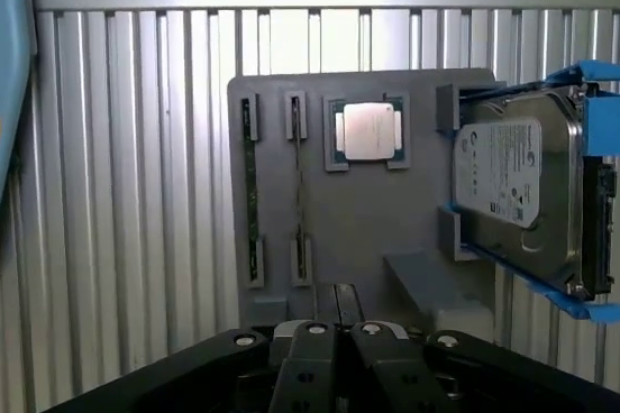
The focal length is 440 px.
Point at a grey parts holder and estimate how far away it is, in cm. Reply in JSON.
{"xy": [315, 223], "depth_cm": 34.8}
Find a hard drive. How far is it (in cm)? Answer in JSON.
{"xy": [531, 195], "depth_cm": 23.2}
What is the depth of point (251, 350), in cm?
10.1
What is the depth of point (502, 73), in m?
0.348
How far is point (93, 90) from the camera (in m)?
0.346
